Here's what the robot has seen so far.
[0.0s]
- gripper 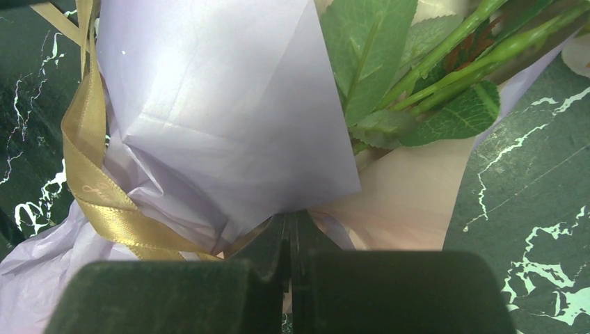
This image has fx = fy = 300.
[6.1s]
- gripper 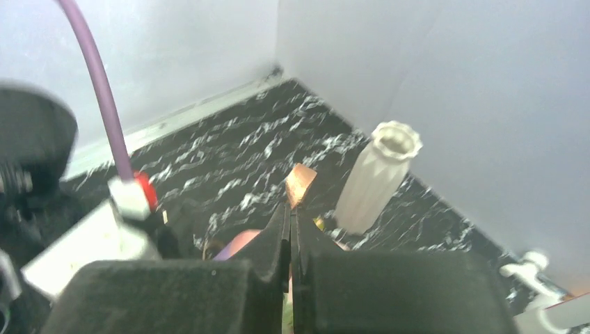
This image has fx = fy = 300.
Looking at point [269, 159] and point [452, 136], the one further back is point [269, 159].
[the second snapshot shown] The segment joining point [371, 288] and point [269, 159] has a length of 66.3 cm.
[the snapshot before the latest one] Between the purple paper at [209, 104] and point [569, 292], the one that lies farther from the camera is point [569, 292].
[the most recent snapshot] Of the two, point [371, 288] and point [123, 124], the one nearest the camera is point [371, 288].
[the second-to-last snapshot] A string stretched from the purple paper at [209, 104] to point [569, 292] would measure 16.3 cm.
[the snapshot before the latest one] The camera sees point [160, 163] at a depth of 9.6 cm.
